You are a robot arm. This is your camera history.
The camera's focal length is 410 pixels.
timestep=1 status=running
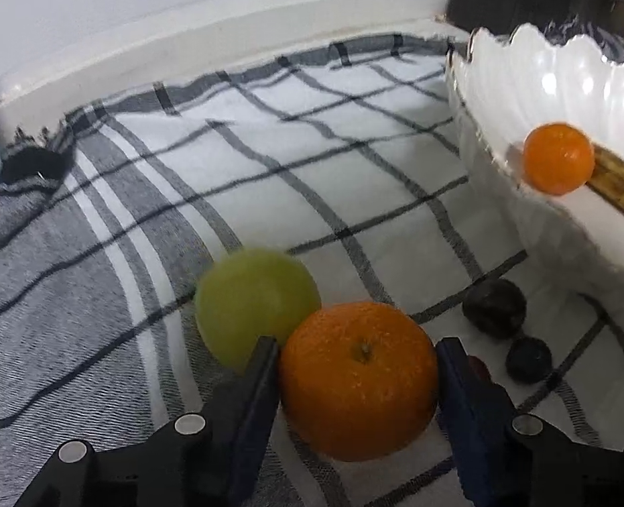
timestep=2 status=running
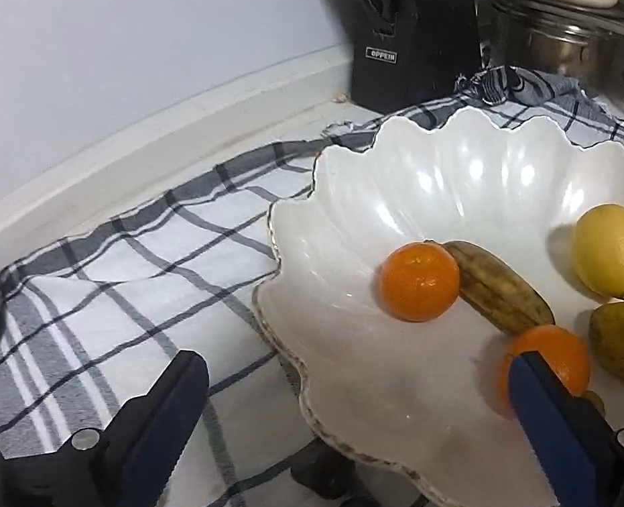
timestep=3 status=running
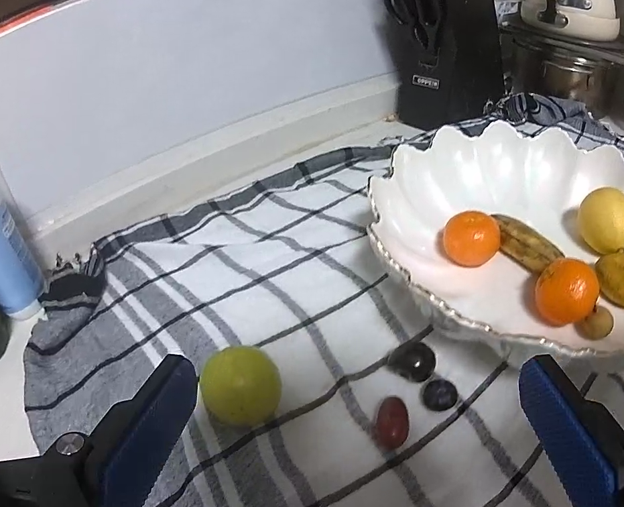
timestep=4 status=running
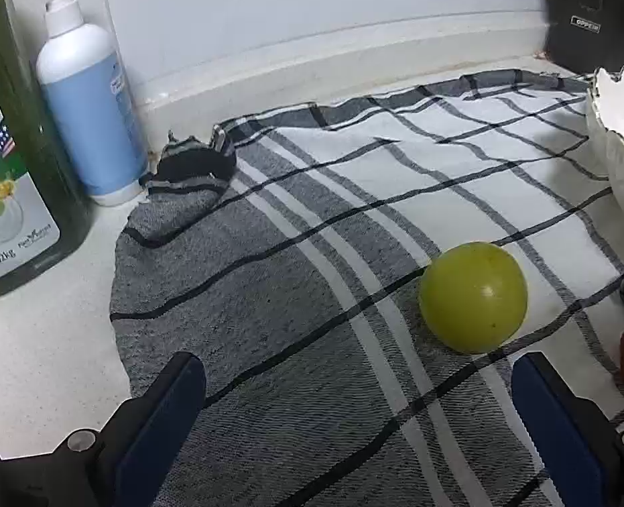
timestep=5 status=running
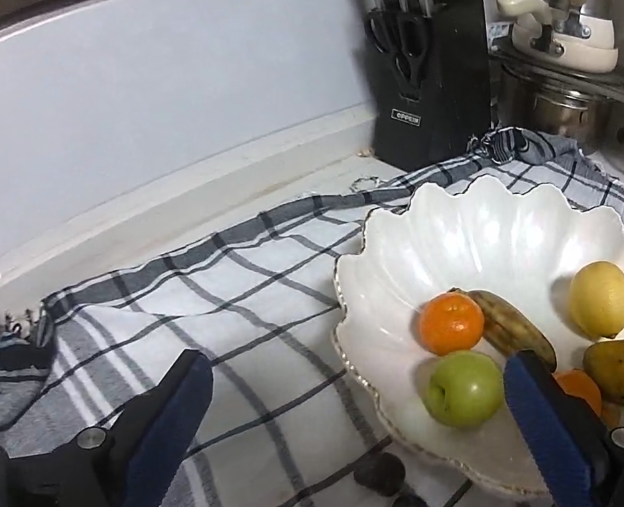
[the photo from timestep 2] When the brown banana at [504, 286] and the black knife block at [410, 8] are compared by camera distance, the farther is the black knife block.
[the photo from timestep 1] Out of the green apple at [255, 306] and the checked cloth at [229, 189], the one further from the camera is the checked cloth.
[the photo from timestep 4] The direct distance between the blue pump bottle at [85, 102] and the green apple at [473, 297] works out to 256 mm.
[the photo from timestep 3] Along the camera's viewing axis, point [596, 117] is 529 mm out.
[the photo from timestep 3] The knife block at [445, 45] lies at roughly 445 mm from the camera.
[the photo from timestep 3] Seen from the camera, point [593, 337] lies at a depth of 229 mm.
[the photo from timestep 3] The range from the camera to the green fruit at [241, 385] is 219 mm.
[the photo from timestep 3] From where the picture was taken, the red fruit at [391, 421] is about 215 mm away.
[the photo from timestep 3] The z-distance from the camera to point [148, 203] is 423 mm.
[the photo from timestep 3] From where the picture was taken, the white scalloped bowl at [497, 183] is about 369 mm away.
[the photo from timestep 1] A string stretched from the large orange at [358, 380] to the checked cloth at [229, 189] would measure 165 mm.
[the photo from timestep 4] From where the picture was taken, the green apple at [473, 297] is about 153 mm away.
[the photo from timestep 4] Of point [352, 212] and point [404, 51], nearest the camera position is point [352, 212].
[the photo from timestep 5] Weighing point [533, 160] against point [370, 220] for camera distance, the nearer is point [370, 220].
